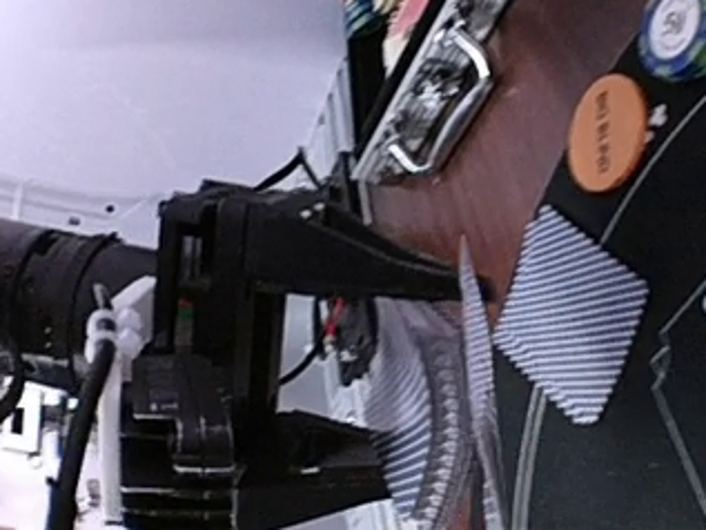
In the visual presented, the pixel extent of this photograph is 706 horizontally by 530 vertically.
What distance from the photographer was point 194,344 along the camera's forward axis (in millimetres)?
223

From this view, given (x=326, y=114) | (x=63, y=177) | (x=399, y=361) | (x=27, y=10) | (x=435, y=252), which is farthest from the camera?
(x=63, y=177)

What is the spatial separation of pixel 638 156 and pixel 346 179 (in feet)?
1.183

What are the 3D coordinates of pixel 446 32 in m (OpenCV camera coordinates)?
(0.050, -0.129, 0.404)

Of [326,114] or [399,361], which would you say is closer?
[399,361]

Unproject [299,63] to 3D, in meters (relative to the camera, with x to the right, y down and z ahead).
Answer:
(-0.055, -0.193, 0.716)

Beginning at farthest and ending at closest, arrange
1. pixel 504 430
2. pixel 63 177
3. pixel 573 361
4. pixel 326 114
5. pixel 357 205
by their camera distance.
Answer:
pixel 63 177
pixel 326 114
pixel 357 205
pixel 504 430
pixel 573 361

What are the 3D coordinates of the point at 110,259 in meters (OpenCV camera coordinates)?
(-0.081, 0.000, 0.246)

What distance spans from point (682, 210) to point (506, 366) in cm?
13.3

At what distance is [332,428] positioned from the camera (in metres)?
0.275

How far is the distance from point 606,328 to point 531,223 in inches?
3.08

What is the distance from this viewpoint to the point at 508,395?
0.346 meters

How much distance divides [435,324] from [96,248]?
0.382 feet

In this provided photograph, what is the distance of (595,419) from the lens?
0.278 meters

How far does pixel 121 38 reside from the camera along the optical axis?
67.3 cm

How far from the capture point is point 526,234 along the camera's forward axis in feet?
1.133

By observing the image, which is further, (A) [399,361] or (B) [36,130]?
(B) [36,130]

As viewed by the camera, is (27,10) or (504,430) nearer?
(504,430)

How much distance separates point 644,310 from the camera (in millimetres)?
259

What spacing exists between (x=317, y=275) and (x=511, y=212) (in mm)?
174

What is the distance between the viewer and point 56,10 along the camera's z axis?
2.106ft

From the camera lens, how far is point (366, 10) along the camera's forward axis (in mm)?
558

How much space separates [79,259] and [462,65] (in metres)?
0.272
